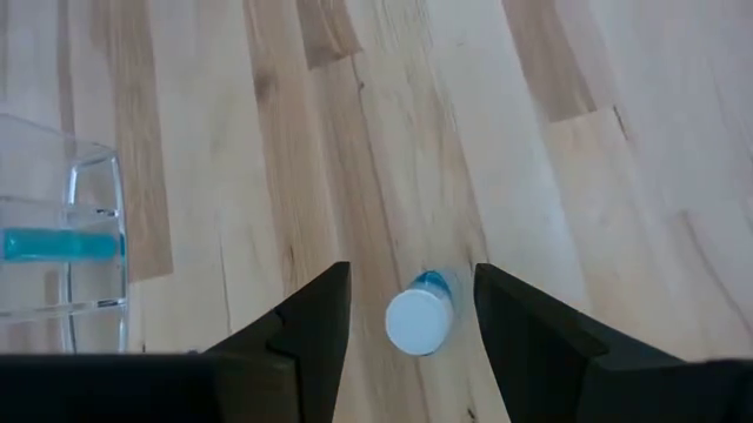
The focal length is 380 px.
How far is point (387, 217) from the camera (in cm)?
23.5
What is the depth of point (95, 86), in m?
0.325
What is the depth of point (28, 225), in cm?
32.6
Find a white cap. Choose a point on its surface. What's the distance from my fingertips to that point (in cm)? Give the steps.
Where the fingertips would meet: at (414, 278), depth ≈ 10.9 cm
White cap: at (419, 310), depth ≈ 13.3 cm
Forward = object depth - fingertip depth = 13.3 - 10.9 = 2.4 cm
Right of the fingertips ≈ 0.4 cm
Down from the fingertips ≈ 1.5 cm
Straight-line distance = √(forward² + right² + down²) = √(2.4² + 0.4² + 1.5²) = 2.9 cm
